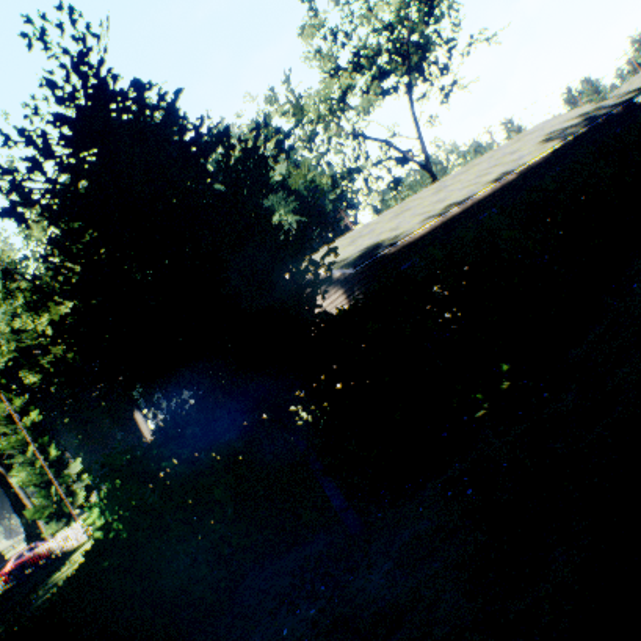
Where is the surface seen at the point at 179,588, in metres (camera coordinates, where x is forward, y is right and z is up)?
(7.64, -2.27, -4.28)

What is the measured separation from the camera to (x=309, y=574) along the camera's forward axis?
7.62 m

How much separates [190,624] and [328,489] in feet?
11.6

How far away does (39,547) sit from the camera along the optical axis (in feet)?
101

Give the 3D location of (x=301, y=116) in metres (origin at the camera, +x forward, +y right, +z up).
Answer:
(40.32, -1.71, 16.02)

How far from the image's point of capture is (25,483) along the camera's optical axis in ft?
156

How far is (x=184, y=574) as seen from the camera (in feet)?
24.8

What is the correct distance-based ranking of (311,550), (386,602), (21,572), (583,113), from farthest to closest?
(21,572) > (583,113) > (311,550) > (386,602)

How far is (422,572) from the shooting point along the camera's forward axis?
597 cm

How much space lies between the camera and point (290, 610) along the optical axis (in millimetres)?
6868

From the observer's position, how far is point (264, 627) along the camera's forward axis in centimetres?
682

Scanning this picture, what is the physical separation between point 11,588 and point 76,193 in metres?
34.0

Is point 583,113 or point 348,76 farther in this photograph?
point 348,76

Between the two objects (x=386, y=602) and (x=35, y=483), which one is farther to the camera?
(x=35, y=483)

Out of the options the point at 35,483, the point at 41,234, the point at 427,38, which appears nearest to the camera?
the point at 41,234

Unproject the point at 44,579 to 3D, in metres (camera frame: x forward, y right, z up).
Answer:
(24.42, -14.54, -13.63)

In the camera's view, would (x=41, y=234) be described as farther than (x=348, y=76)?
No

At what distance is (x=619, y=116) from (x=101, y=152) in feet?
97.9

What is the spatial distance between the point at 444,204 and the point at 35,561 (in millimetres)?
32785

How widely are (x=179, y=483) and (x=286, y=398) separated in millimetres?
2791

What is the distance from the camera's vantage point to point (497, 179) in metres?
23.3

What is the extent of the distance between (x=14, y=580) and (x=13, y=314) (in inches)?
1203

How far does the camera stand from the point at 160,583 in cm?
826
